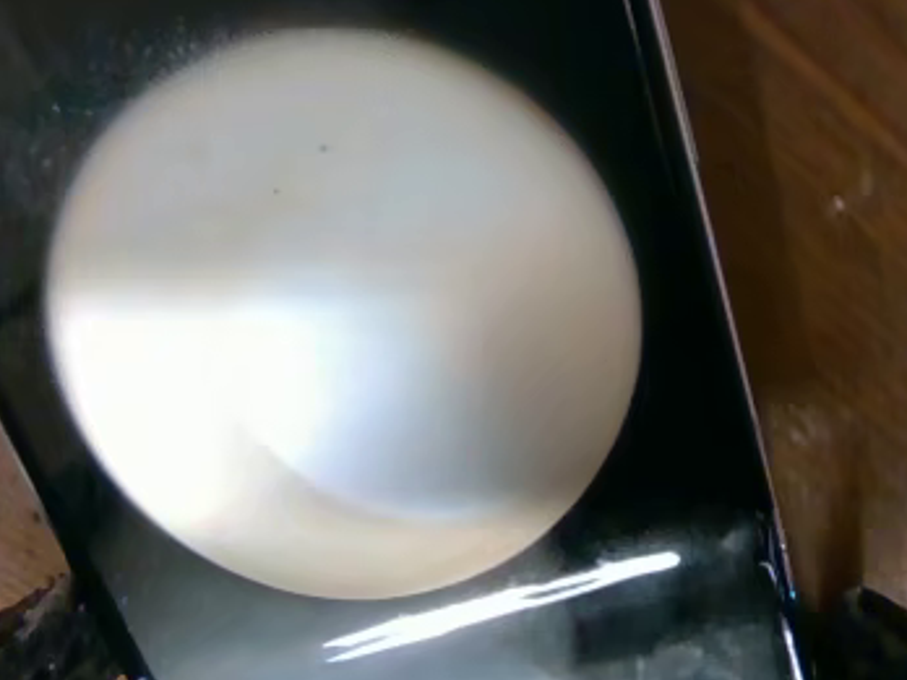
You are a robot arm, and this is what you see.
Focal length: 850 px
[request] In a straight line, how far is the phone at (590, 673) from the fingertips?
[reply] 1.4 centimetres
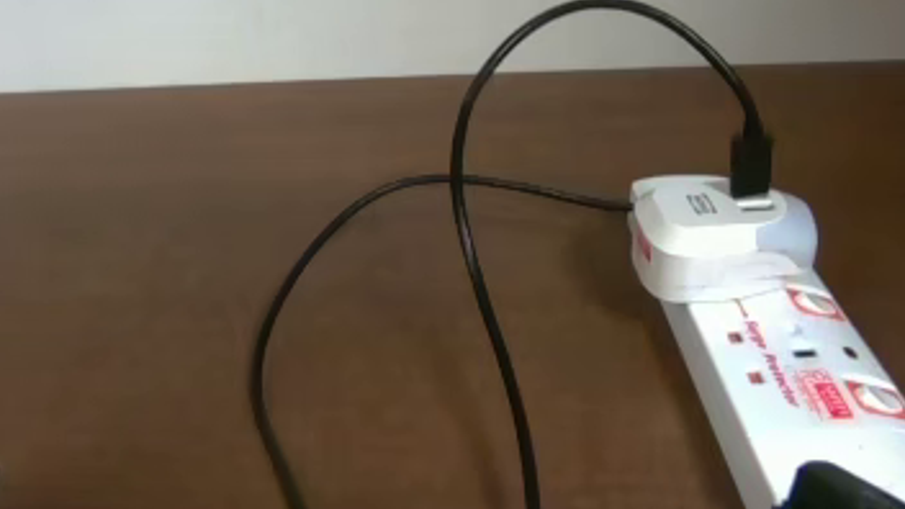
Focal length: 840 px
[request] In a straight line, how far is the white adapter at (798, 394) from the fingertips?
[reply] 25.1 centimetres
